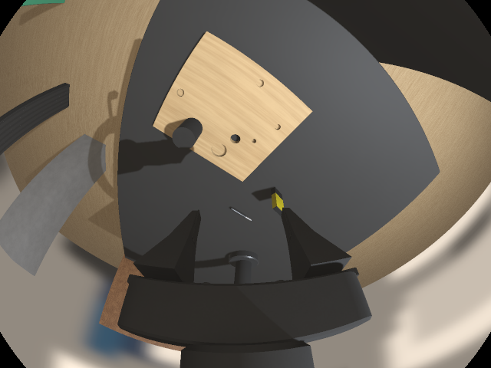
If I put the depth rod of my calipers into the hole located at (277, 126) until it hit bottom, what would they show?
About 0.004 m.
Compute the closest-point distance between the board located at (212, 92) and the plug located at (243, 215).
About 0.075 m.
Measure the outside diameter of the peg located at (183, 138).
About 0.033 m.
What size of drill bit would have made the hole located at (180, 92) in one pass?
About 0.012 m.
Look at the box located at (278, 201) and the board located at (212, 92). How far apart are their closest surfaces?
About 0.054 m.
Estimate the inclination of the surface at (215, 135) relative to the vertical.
About 90 deg.
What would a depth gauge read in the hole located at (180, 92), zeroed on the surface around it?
About 0.005 m.
